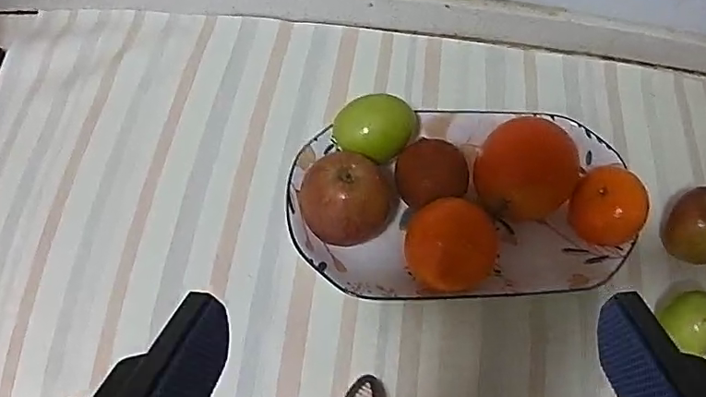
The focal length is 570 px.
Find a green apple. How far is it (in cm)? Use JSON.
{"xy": [377, 123], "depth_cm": 41.6}
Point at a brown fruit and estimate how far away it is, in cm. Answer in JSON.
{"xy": [347, 198], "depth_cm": 37.5}
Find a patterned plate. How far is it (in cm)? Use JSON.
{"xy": [542, 257], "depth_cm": 42.8}
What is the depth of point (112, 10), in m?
0.54
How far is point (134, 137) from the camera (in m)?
0.46
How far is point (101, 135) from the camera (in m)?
0.46
